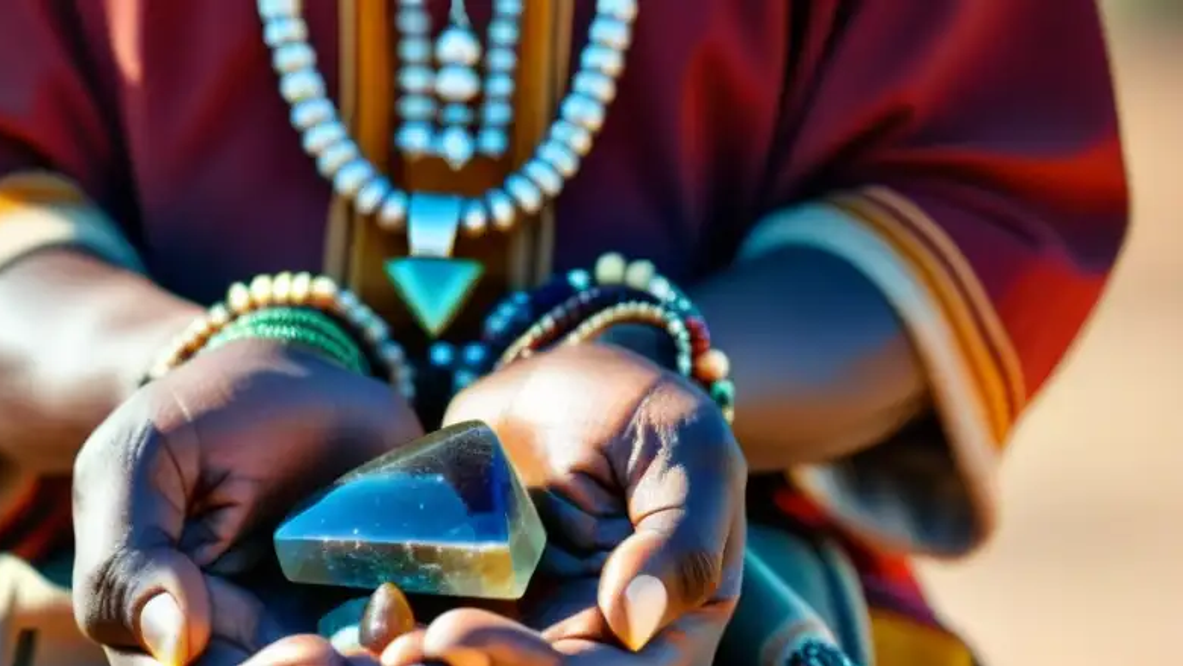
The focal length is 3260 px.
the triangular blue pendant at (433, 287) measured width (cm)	3
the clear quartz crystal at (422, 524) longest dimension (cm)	7
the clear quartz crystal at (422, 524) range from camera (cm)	92
